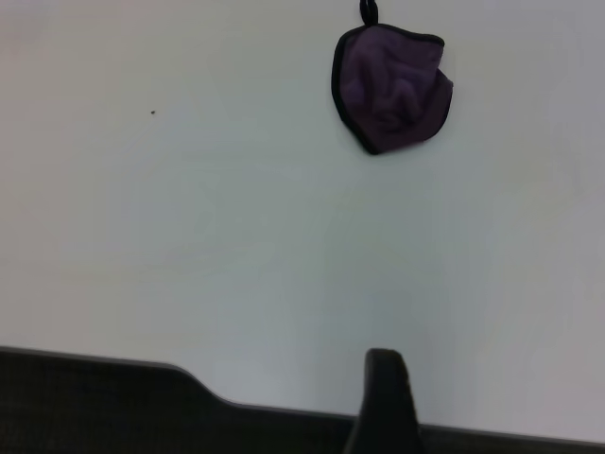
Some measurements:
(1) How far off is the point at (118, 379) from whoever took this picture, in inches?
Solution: 18.0
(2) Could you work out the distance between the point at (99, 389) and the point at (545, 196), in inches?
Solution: 16.7
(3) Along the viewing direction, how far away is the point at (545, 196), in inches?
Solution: 21.2
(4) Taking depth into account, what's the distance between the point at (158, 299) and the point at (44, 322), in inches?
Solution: 3.6
